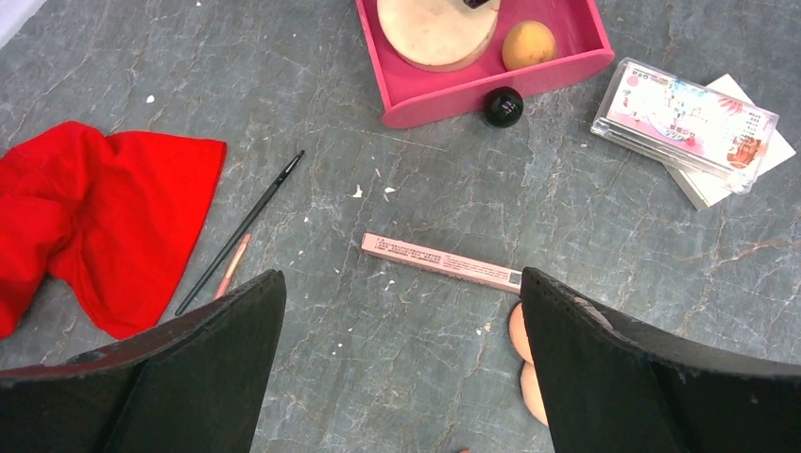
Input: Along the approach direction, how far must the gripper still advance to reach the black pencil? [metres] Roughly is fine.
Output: 0.14
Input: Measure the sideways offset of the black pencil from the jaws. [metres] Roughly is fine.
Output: left by 0.11
